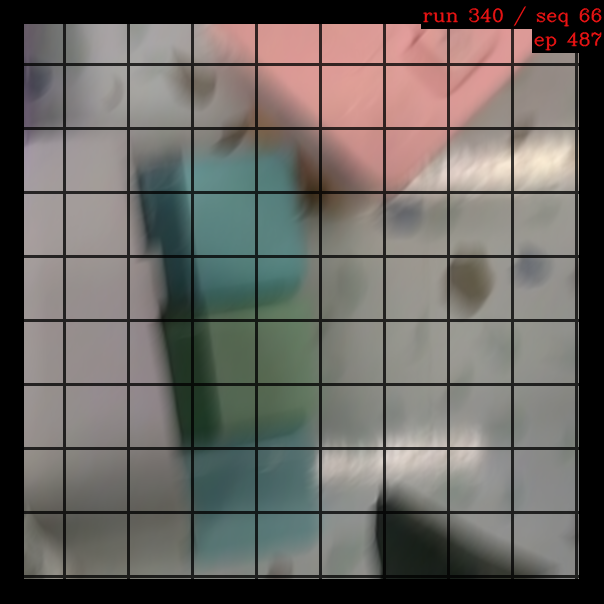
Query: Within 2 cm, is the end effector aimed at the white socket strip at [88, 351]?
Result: no
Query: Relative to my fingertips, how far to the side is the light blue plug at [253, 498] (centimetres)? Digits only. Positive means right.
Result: +2.1
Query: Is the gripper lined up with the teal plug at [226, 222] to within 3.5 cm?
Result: yes
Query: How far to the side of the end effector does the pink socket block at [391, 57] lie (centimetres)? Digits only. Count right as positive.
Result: +4.4
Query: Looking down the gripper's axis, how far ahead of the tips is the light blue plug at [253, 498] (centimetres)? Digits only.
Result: 3.6
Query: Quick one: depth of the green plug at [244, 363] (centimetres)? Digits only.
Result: 19.9
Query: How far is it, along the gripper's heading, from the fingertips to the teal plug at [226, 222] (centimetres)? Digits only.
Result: 8.0
